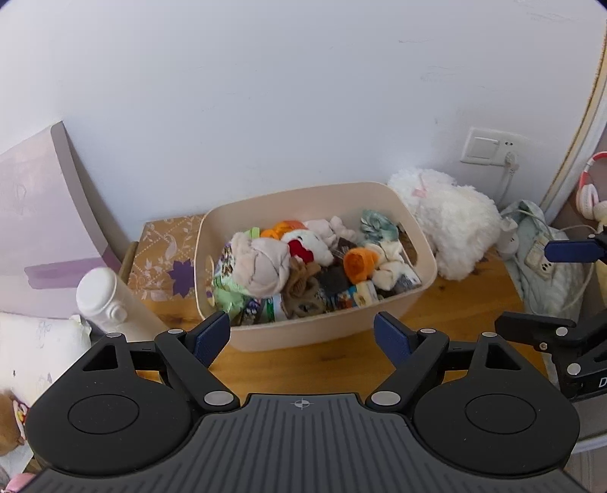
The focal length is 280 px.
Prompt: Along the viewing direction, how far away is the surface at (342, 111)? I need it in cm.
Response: about 42.5 centimetres

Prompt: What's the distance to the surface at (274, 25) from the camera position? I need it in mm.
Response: about 312 millimetres

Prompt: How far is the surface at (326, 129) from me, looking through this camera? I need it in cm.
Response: about 44.9 centimetres

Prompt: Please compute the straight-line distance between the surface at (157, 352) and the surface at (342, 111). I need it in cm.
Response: about 45.1 centimetres

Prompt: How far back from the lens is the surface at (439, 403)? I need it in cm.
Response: about 5.7 centimetres

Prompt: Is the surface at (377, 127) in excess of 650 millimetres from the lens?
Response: no

